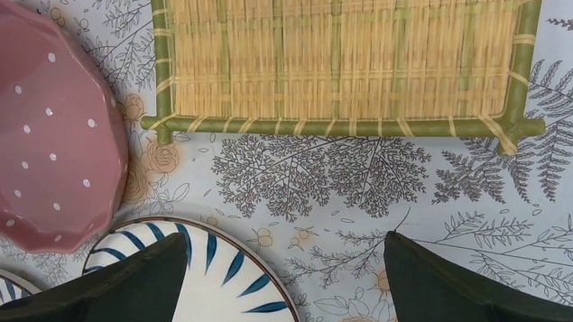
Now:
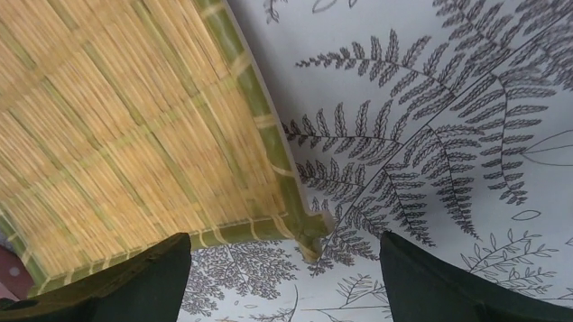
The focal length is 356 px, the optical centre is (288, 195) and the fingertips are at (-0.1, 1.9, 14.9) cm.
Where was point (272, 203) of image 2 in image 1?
[487, 106]
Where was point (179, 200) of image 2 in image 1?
[379, 86]
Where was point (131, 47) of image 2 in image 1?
out of view
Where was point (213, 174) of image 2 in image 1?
[437, 72]
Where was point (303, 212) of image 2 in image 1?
[522, 115]
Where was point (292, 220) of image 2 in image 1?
[508, 119]
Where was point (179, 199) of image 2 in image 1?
[380, 85]
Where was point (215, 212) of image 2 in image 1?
[412, 105]
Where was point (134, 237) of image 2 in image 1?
[296, 107]
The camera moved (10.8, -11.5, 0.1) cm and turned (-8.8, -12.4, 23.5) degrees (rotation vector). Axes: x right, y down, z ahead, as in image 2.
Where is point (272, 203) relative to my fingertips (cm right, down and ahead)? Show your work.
In image 1: (487, 106)
Lens distortion: small
Without the rotation = (487, 106) rotated by (8.8, 12.4, -23.5) degrees = (542, -83)
Shift in y = -83 − 203 = -286 px
Pixels from centre = -83 − 195 = -278 px
Depth = (focal length × move down − pixels from centre × move ahead) / shift = (356 × (-11.5) − (-278) × 0.1) / (-286) = (-4094 − (-27.8)) / (-286) = -4066.2 / (-286) = 14.2 cm
Right of the camera = (x − centre x) × depth / focal length = (272 − 288) × 14.2 / 356 = -0.6 cm
Down from the camera = (y − centre y) × depth / focal length = (203 − 195) × 14.2 / 356 = 0.3 cm
From the fingertips = (right, down, depth) − fingertips = (-0.6, 0.3, 14.2) − (-0.1, 1.9, 14.9) = (-0.5, -1.6, -0.7) cm
Is that point where the fingertips would close? maybe
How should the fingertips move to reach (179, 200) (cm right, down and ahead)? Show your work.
In image 1: (379, 86)
Lens distortion: small
Without the rotation = (379, 86) rotated by (8.8, 12.4, -23.5) degrees = (402, -36)
Shift in y = -36 − 200 = -236 px
Pixels from centre = -36 − 195 = -231 px
Depth = (focal length × move down − pixels from centre × move ahead) / shift = (356 × (-11.5) − (-231) × 0.1) / (-236) = (-4094 − (-23.1)) / (-236) = -4070.9 / (-236) = 17.2 cm
Right of the camera = (x − centre x) × depth / focal length = (179 − 288) × 17.2 / 356 = -5.3 cm
Down from the camera = (y − centre y) × depth / focal length = (200 − 195) × 17.2 / 356 = 0.2 cm
From the fingertips = (right, down, depth) − fingertips = (-5.3, 0.2, 17.2) − (-0.1, 1.9, 14.9) = (-5.2, -1.7, 2.3) cm
Is that point where the fingertips would close? no
